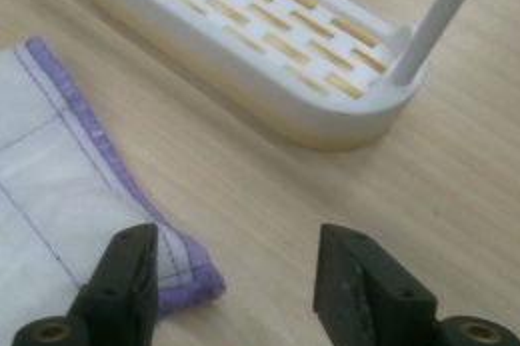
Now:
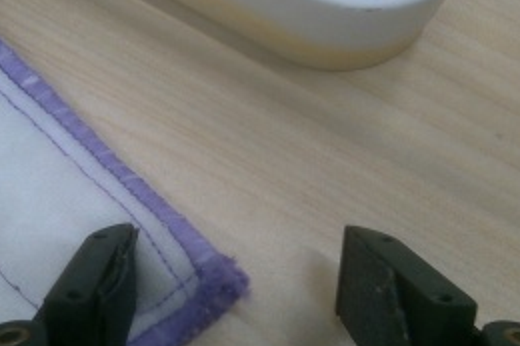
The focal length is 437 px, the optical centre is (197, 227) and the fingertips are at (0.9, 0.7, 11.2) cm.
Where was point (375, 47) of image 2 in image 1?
[348, 137]
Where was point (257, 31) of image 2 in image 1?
[265, 115]
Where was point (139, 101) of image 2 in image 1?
[172, 154]
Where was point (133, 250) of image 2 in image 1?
[156, 249]
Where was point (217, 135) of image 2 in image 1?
[225, 185]
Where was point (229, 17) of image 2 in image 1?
[246, 102]
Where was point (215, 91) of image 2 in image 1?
[229, 153]
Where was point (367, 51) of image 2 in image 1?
[342, 139]
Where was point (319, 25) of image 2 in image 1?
[307, 118]
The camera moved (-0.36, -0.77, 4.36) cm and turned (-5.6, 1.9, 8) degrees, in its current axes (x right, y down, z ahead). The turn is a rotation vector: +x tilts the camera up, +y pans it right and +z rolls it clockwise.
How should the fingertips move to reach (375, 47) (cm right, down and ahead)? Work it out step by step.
In image 1: (348, 137)
Lens distortion: small
Without the rotation = (348, 137) rotated by (5.6, -1.9, -8) degrees = (319, 73)
Shift in x = 319 - 375 = -56 px
Pixels from centre = 319 - 197 = 122 px
Depth = (focal length * move right - pixels from centre * move ahead) / shift = (437 * (-0.36) - 122 * 4.36) / (-56) = (-157.32 - 531.92) / (-56) = -689.24 / (-56) = 12.3 cm
Right of the camera = (x - centre x) * depth / focal length = (375 - 197) * 12.3 / 437 = 5.0 cm
Down from the camera = (y - centre y) * depth / focal length = (47 - 227) * 12.3 / 437 = -5.1 cm
From the fingertips = (right, down, depth) - fingertips = (5.0, -5.1, 12.3) - (0.9, 0.7, 11.2) = (4.1, -5.8, 1.1) cm
Would closing now pinch that exact spot? no
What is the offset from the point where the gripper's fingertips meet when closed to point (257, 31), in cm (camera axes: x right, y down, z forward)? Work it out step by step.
In image 1: (265, 115)
Lens distortion: small
Without the rotation = (265, 115) rotated by (5.6, -1.9, -8) degrees = (232, 61)
Shift in y = 61 - 31 = 30 px
Pixels from centre = 61 - 227 = -166 px
Depth = (focal length * move down - pixels from centre * move ahead) / shift = (437 * (-0.77) - (-166) * 4.36) / 30 = (-336.49 - (-723.76)) / 30 = 387.27 / 30 = 12.9 cm
Right of the camera = (x - centre x) * depth / focal length = (257 - 197) * 12.9 / 437 = 1.8 cm
Down from the camera = (y - centre y) * depth / focal length = (31 - 227) * 12.9 / 437 = -5.8 cm
From the fingertips = (right, down, depth) - fingertips = (1.8, -5.8, 12.9) - (0.9, 0.7, 11.2) = (0.9, -6.5, 1.7) cm
Would closing now pinch that exact spot? no
